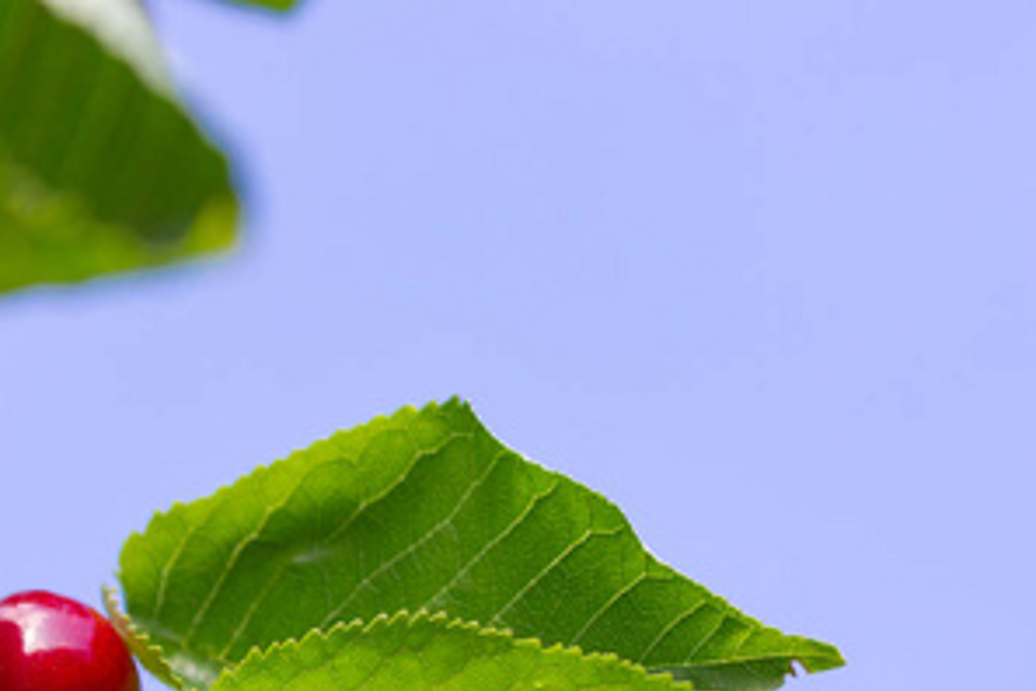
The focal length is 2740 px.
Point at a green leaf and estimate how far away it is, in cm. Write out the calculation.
Position in the image: (427, 584)
Endpoints: (120, 563), (838, 661)
Span in pixels = sqrt((838 - 120)^2 + (661 - 563)^2) = 725 px
Real span: about 6.4 cm
Distance = focal length * real span / span in pixels = 2740 * 6.4 / 725 = 24.2 cm
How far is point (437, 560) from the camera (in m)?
0.244
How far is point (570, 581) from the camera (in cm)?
24.0
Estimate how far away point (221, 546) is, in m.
0.253
